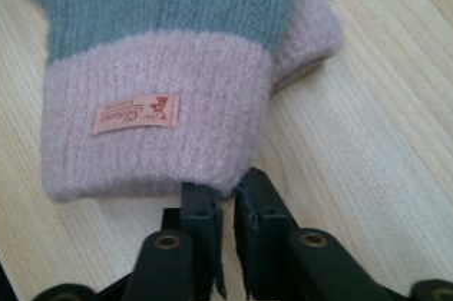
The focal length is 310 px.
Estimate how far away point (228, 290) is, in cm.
12.5
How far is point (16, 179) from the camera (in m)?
0.137
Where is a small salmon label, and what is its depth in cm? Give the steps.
Location: (136, 113)
Edge pixels: (96, 117), (177, 109)
Apparent span = √((177 − 96)² + (117 − 109)²) = 81 px
True span ≈ 2.8 cm
Depth = focal length × true span ÷ apparent span = 310 × 2.8 ÷ 81 = 10.7 cm
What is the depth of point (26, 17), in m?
0.144
